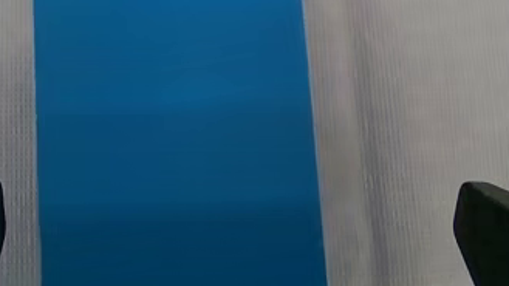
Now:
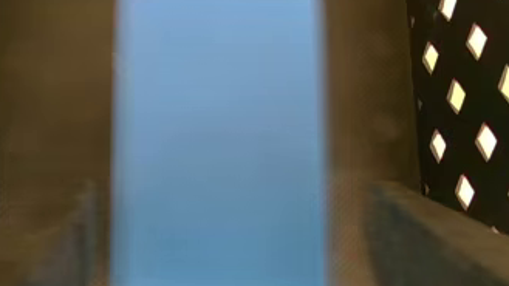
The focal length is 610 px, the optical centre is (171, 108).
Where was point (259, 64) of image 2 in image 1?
out of view
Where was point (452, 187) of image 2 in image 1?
out of view
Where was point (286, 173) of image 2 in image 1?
out of view
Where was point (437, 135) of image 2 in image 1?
out of view
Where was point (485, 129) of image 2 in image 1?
out of view
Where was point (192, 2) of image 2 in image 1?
out of view
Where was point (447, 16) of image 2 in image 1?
out of view
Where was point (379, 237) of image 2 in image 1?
on the gripper
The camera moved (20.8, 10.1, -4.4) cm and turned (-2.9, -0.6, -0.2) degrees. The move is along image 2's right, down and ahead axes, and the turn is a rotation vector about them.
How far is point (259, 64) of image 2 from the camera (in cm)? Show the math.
Same point in image 1: out of view, so can't triangulate
Depth by eye ~ 17.5 cm
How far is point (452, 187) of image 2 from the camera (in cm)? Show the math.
Same point in image 1: out of view, so can't triangulate
Depth by eye ~ 15.6 cm
